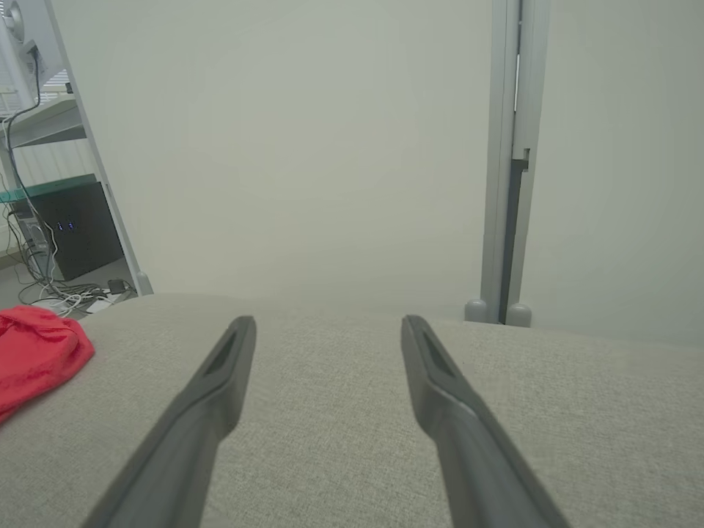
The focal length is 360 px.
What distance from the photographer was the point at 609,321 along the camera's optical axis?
0.615m

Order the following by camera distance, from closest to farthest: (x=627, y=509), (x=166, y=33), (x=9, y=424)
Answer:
(x=627, y=509), (x=9, y=424), (x=166, y=33)

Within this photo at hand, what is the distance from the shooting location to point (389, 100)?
0.631 m

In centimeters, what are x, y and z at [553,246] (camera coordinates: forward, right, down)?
(61.4, 32.3, -2.8)

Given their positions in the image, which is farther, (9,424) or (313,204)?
(313,204)

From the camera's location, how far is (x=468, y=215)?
64.9 cm

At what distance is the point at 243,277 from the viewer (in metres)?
0.905

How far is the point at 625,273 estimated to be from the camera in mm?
584

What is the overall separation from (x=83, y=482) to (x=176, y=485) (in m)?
0.235

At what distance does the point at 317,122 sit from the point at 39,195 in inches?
67.95

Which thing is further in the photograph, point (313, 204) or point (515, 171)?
point (313, 204)

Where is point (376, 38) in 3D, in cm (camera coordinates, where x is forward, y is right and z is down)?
(60.6, 3.7, -35.9)

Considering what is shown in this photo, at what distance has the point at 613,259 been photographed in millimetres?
585

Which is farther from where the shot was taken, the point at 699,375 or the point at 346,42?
the point at 346,42

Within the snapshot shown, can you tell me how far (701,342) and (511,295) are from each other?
27.7 centimetres

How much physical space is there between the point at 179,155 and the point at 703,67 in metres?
0.913

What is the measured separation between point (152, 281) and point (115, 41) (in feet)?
2.019

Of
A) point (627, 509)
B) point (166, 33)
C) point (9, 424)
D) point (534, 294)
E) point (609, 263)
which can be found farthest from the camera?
point (166, 33)

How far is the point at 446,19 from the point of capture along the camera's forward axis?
563mm

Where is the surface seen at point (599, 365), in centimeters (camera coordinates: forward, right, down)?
(29.7, 19.8, 8.2)

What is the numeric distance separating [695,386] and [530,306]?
0.403m

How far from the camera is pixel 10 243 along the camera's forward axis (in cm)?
228.9

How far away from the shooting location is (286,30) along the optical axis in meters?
0.652
